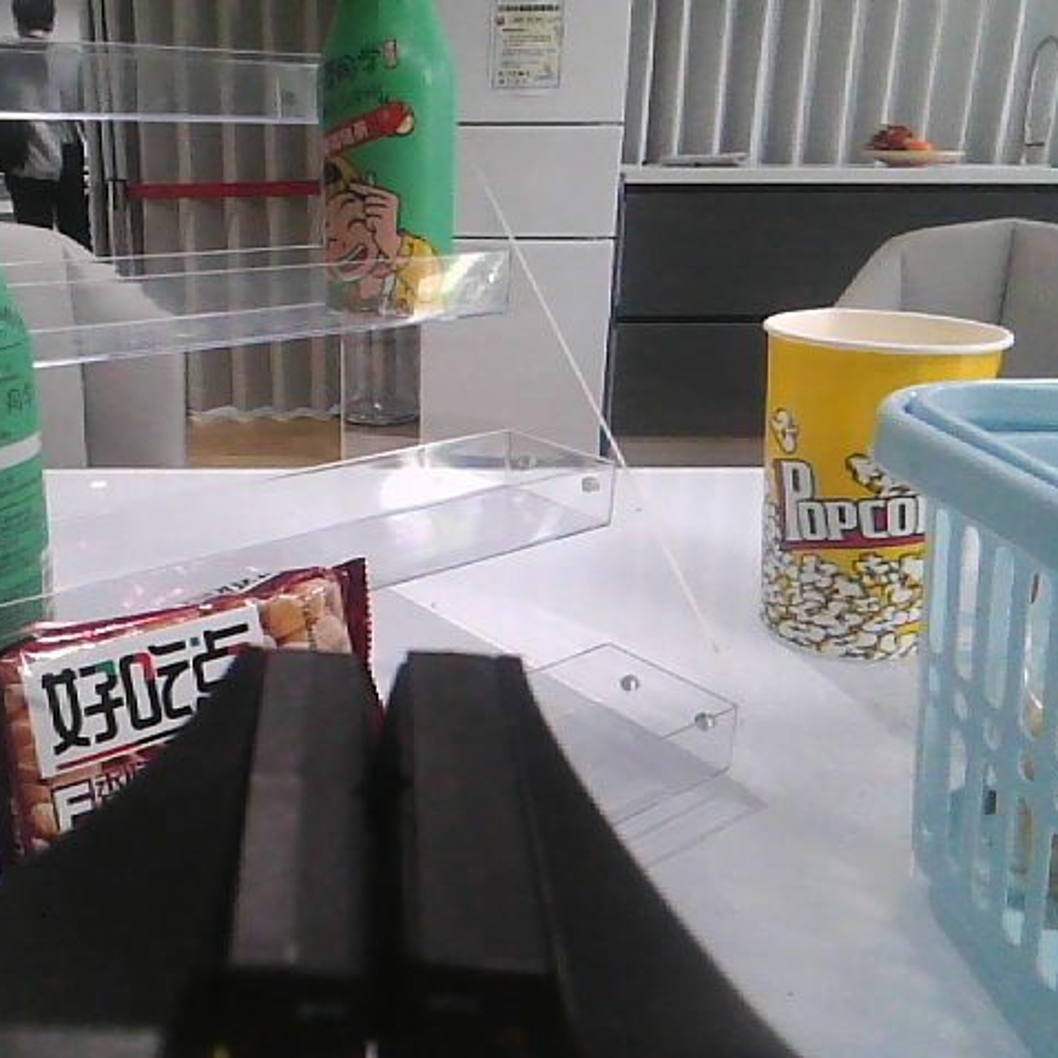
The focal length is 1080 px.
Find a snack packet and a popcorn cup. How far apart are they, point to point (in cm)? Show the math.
Snack packet: pixel (76, 702), depth ≈ 32.9 cm
Popcorn cup: pixel (844, 530), depth ≈ 57.8 cm
Offset in the image plane ≈ 34.0 cm
Depth offset = 57.8 − 32.9 = 24.9 cm
Total distance = √(offset in the image plane² + depth offset²) = √(34.0² + 24.9²) = 42.1 cm
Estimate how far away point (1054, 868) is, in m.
0.33
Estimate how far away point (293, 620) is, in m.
0.37
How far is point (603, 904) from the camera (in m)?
0.07
